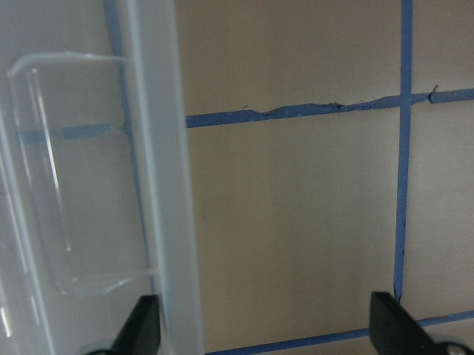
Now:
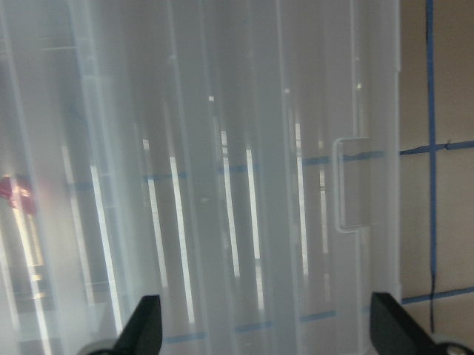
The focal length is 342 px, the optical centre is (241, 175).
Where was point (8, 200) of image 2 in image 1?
out of view
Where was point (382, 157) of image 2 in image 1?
[318, 115]
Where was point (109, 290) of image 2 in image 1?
out of view
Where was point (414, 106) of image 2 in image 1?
[375, 24]
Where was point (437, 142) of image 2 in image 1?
[414, 90]
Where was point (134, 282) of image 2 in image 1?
out of view
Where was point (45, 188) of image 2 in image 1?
out of view
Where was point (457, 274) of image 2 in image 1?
[437, 295]
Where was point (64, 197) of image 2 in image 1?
out of view
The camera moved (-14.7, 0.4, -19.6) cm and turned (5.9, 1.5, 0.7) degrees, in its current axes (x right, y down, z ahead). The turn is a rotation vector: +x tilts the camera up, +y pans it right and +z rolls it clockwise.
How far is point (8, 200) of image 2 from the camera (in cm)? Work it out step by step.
In image 1: out of view, so can't triangulate
Estimated depth: about 43.5 cm
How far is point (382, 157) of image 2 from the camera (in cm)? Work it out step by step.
In image 1: (318, 115)
Lens distortion: small
With the camera's turn undone = (318, 115) rotated by (-5.9, -1.5, -0.7) degrees = (307, 150)
Disparity in x = 307 - 382 = -75 px
Pixels from centre = 307 - 241 = 66 px
Depth = (focal length * move right - pixels from centre * move ahead) / disparity = (342 * (-14.7) - 66 * (-19.6)) / (-75) = (-5027.4 - (-1293.6)) / (-75) = -3733.8 / (-75) = 49.8 cm
